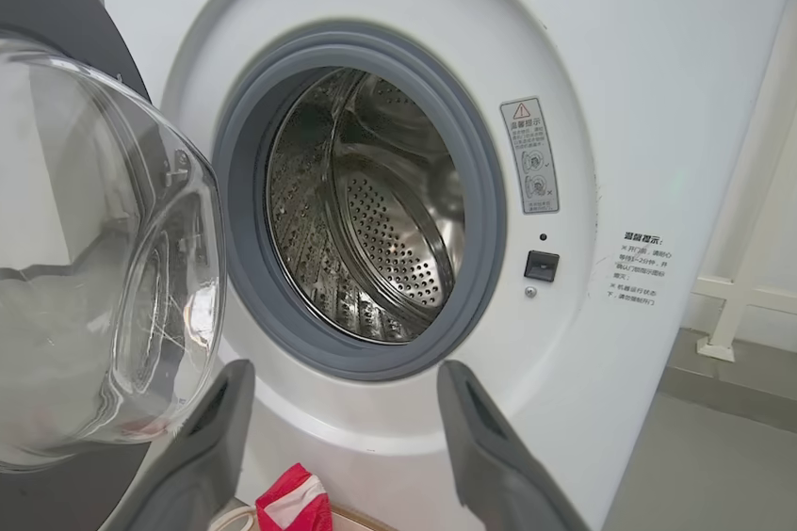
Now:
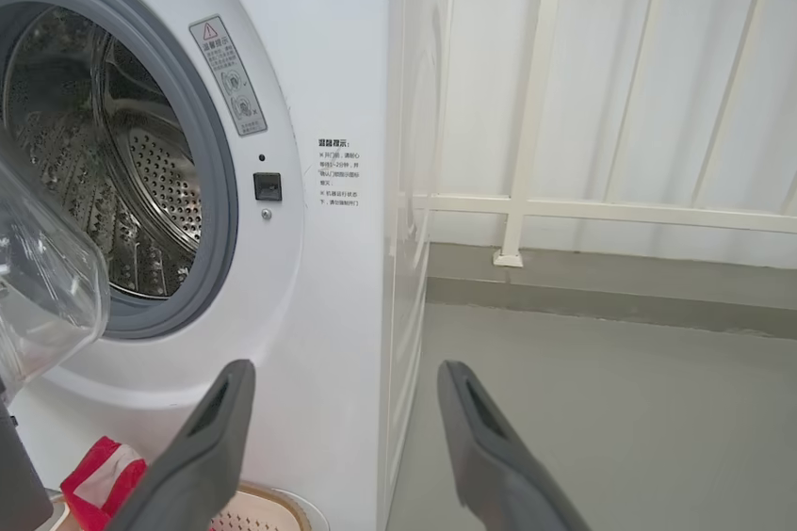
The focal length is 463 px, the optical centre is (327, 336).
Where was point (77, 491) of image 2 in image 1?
[267, 509]
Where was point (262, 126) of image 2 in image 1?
[553, 207]
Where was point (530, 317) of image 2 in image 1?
[736, 422]
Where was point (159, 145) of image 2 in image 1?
[375, 189]
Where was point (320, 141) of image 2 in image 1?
[627, 234]
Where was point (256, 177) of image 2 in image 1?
[531, 254]
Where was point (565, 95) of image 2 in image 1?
out of view
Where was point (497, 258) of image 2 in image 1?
[703, 346]
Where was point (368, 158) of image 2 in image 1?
[680, 260]
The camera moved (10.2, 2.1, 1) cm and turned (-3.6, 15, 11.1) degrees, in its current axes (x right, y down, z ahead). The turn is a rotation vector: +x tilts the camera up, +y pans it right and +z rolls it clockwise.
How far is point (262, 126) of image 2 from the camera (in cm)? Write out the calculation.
Same point in image 1: (553, 207)
Lens distortion: small
With the camera's turn undone = (553, 207) rotated by (3.6, -15, -11.1) degrees = (392, 159)
Shift in x = 392 - 262 = 130 px
Pixels from centre = 392 - 327 = 65 px
Depth = (focal length · move right - pixels from centre · move ahead) / shift = (463 · 10.2 - 65 · 1) / 130 = (4722.6 - 65) / 130 = 4657.6 / 130 = 35.8 cm
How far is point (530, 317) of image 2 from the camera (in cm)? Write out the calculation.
Same point in image 1: (736, 422)
Lens distortion: too large to triangulate
Depth by eye ≈ 113.9 cm
